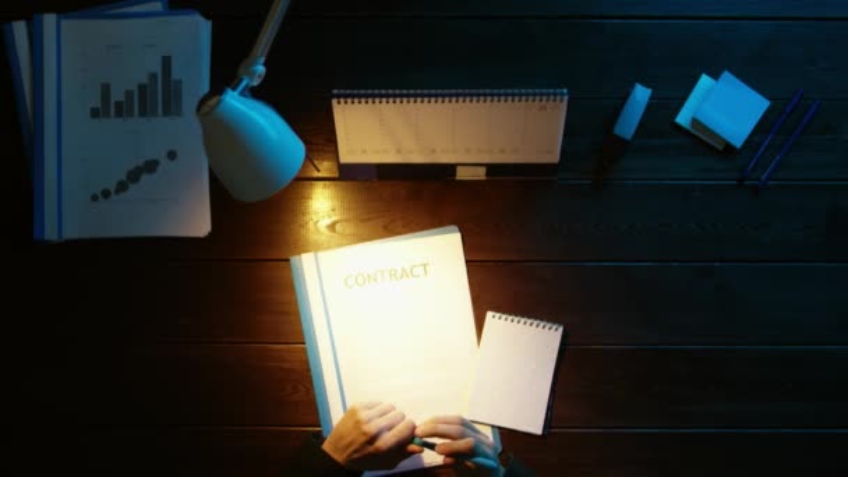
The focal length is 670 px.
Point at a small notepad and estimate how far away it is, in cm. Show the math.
Position in the image: (515, 373)
Endpoints: (505, 427), (525, 317)
Size in pixels = sqrt((525 - 505)**2 + (427 - 317)**2) = 112 px
Physical size ~ 14.0 cm
Distance from the camera = focal length * physical size / size in pixels = 670 * 14.0 / 112 = 83.8 cm
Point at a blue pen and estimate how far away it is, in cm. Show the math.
Position in the image: (771, 134)
Endpoints: (739, 183), (802, 89)
Size in pixels = sqrt((802 - 739)**2 + (183 - 89)**2) = 113 px
Physical size ~ 14.4 cm
Distance from the camera = focal length * physical size / size in pixels = 670 * 14.4 / 113 = 85.4 cm
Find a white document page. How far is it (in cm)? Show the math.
Position in the image: (400, 325)
Endpoints: (381, 241), (437, 462)
Size in pixels = sqrt((437 - 381)**2 + (462 - 241)**2) = 228 px
Physical size ~ 28.6 cm
Distance from the camera = focal length * physical size / size in pixels = 670 * 28.6 / 228 = 84.0 cm
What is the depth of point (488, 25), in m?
0.87
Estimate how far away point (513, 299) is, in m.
0.86
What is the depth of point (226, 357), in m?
0.87
